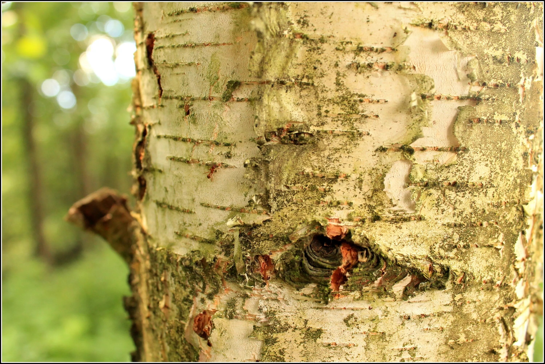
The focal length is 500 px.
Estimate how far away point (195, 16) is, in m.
0.240
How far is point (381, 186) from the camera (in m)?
0.229
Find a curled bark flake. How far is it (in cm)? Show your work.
Location: (345, 265)
Edges: (334, 291), (352, 244)
Apparent size = sqrt((352 - 334)**2 + (291 - 244)**2) = 50 px
Physical size ~ 2.3 cm
Depth = focal length * physical size / apparent size = 500 * 2.3 / 50 = 23.0 cm
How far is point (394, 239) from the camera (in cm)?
23.0
